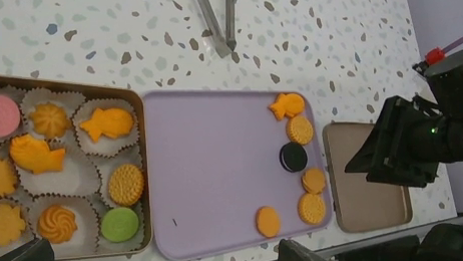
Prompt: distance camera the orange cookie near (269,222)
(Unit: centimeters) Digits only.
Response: 55.5

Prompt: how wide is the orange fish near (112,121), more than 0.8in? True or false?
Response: True

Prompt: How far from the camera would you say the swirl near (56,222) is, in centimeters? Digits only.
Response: 42.2

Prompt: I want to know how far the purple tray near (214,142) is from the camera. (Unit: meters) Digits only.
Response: 0.544

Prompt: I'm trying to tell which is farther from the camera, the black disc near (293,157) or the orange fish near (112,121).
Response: black disc

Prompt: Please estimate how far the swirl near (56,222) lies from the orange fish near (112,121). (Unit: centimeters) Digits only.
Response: 13.2

